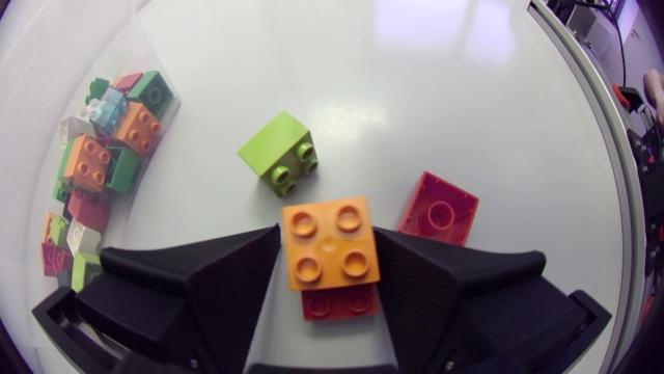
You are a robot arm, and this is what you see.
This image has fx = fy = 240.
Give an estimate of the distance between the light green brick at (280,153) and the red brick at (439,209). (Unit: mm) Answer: 77
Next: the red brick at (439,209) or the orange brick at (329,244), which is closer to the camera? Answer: orange brick
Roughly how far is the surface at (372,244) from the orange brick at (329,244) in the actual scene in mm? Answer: 15
